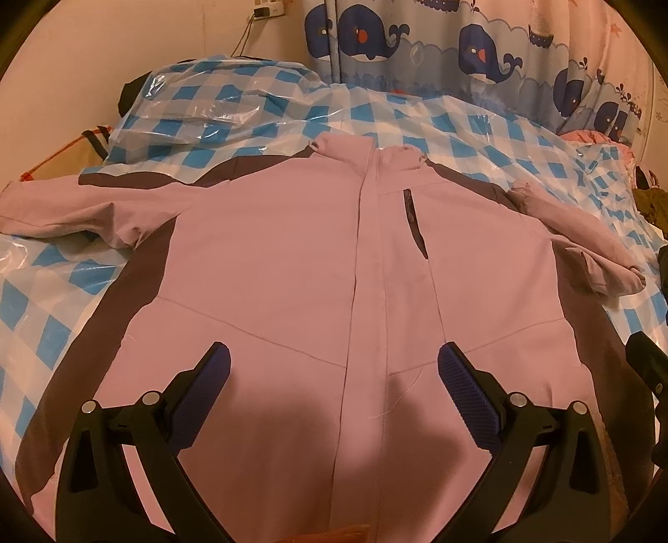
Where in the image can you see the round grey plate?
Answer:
I don't see any round grey plate in this image.
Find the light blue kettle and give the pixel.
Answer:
I'd need a view that shows the light blue kettle, and this one doesn't.
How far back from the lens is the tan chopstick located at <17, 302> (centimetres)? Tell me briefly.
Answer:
The camera can't see the tan chopstick from here.
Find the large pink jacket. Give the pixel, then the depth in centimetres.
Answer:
<292, 259>, 23.9 cm
